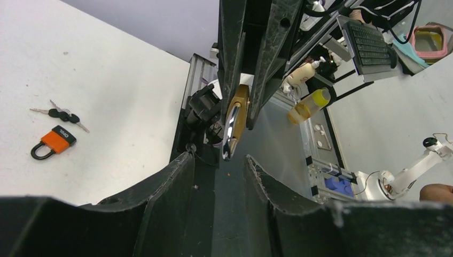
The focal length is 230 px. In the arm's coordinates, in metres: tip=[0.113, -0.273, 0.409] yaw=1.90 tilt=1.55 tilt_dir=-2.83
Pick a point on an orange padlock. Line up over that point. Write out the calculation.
Orange padlock: at (59, 139)
Where the gripper would land: (217, 157)
Gap right in the image ~ -0.157 m
Gap up in the image ~ 0.180 m
Image right, in the arm's axes = (cos(yaw), sin(yaw)) = (cos(1.90), sin(1.90)) = (-0.323, 0.946)
Image up, in the arm's axes = (-sin(yaw), cos(yaw)) = (-0.946, -0.323)
Move = gap right * image right + gap up * image up = -0.157 * (-0.323, 0.946) + 0.180 * (-0.946, -0.323) = (-0.120, -0.207) m
Goal = tip + move = (0.113, -0.273) + (-0.120, -0.207) = (-0.007, -0.480) m
Distance to move = sqrt((-0.120)**2 + (-0.207)**2) = 0.239 m
Lined up before the move (within 0.02 m)? 0.239 >= 0.02, so no
